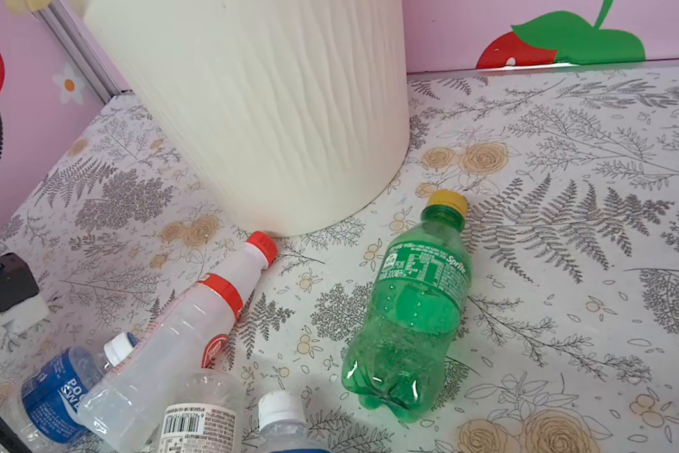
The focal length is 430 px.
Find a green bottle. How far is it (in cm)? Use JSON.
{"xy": [414, 313], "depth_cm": 26.5}
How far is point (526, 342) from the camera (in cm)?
28.9
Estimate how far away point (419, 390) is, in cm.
25.1
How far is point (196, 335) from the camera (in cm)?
33.6
